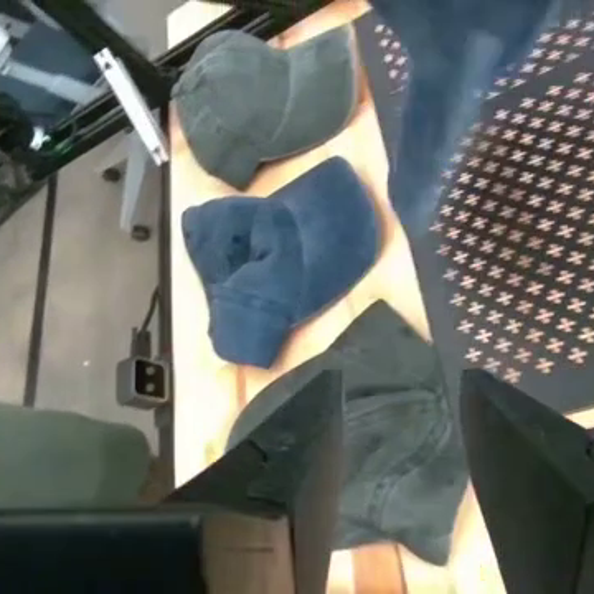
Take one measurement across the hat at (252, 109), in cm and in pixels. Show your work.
Actual size ≈ 20.7 cm
Edges: (179, 112), (356, 105)
Size in pixels = sqrt((356 - 179)^2 + (112 - 105)^2) = 177 px
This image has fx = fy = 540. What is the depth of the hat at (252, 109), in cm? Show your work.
Distance = focal length * actual size / size in pixels = 540 * 20.7 / 177 = 63.2 cm
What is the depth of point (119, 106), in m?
0.811
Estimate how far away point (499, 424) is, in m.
0.083
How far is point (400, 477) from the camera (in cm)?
39.1
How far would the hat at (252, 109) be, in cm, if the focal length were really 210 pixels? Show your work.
Distance = focal length * actual size / size in pixels = 210 * 20.7 / 177 = 24.6 cm
